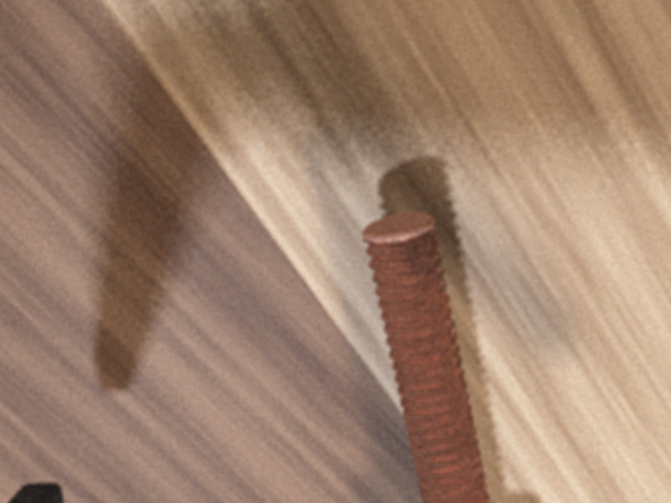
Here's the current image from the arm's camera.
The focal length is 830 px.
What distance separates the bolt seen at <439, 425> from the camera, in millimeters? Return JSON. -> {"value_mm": 137}
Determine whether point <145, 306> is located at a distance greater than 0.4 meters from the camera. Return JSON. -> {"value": false}
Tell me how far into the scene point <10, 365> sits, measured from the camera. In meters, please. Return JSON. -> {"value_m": 0.155}
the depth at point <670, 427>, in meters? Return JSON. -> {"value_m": 0.155}
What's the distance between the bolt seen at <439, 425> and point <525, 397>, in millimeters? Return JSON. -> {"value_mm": 24}
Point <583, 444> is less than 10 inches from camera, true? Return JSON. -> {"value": true}
